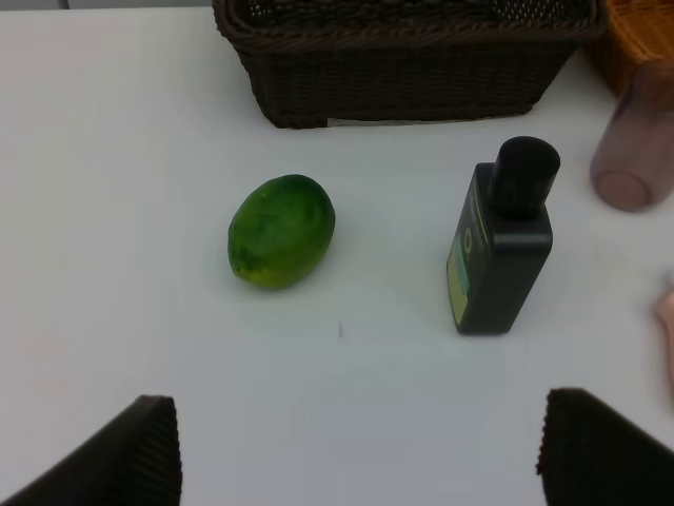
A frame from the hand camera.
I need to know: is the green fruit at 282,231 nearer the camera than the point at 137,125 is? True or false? true
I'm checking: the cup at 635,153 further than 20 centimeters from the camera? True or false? true
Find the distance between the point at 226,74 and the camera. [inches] 22.3 inches
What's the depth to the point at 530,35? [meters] 0.453 meters
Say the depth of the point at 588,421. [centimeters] 10.3 centimeters
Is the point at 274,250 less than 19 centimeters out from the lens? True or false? false
